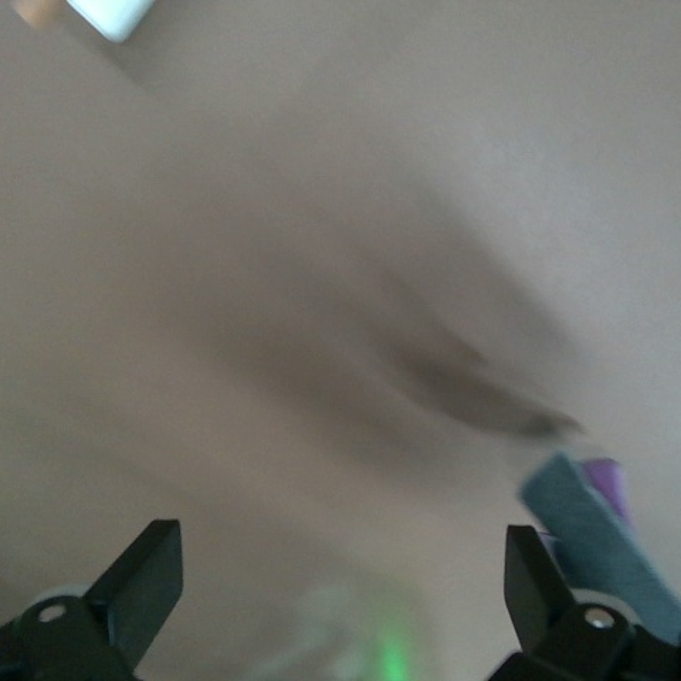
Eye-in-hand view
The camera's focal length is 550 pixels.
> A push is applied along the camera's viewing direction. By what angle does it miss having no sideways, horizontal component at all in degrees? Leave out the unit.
32
